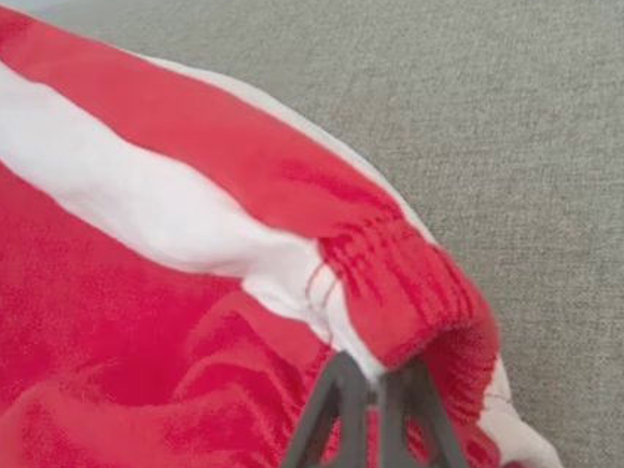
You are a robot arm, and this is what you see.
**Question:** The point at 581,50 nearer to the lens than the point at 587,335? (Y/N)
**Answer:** N

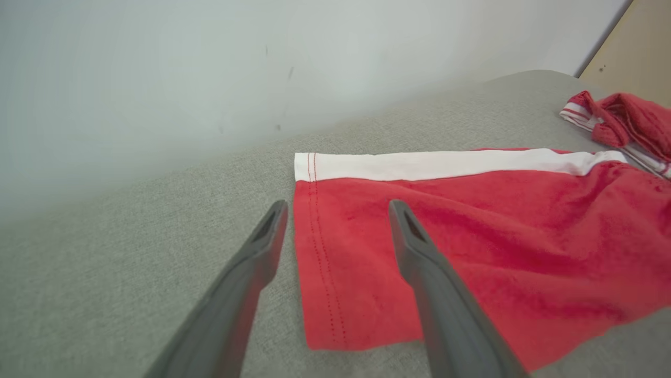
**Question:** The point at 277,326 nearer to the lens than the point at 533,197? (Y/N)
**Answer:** Y

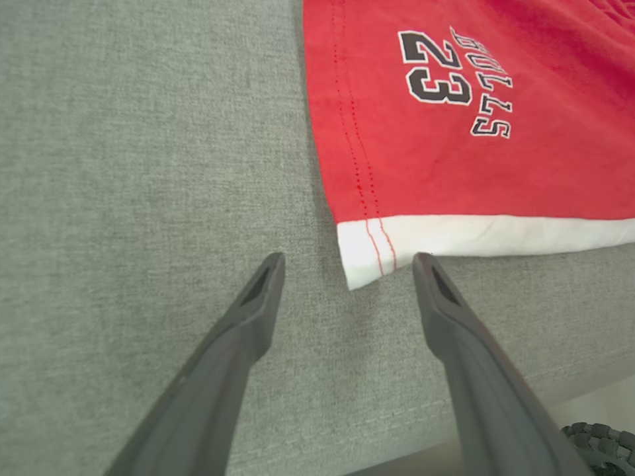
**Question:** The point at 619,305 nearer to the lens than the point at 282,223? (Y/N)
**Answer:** N

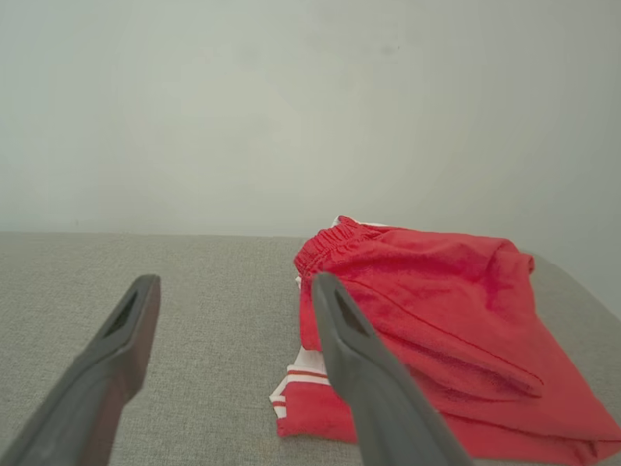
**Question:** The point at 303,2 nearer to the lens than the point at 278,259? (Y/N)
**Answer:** N

